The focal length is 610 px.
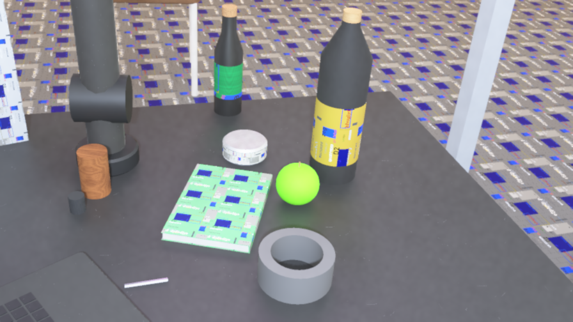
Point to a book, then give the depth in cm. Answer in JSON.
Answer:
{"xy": [219, 208], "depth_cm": 99.9}

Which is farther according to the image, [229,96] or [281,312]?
[229,96]

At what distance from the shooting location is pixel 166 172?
43.52 inches

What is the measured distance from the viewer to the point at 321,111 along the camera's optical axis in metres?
1.047

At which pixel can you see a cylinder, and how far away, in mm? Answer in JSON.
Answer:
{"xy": [94, 170], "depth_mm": 992}

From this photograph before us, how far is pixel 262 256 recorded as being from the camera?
2.807 ft

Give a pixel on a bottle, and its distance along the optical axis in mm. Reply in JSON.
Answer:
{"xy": [341, 101], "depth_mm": 1018}

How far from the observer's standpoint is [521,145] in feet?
8.544

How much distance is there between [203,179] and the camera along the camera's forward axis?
42.06 inches

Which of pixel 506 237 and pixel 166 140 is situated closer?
pixel 506 237

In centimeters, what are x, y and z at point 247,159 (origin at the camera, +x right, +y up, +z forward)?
(-7.3, 0.3, 112.9)

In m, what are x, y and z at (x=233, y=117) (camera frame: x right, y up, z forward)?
(-0.113, 0.092, 1.299)

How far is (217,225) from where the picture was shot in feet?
3.151

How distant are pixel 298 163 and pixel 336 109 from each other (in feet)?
0.369

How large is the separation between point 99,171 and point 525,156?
2003 mm

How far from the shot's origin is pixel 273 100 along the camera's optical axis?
1.382m

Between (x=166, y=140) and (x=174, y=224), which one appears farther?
(x=166, y=140)

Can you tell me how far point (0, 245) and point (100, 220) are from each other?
5.85 inches

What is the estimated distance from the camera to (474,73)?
84.80 inches

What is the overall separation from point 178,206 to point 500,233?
21.19 inches
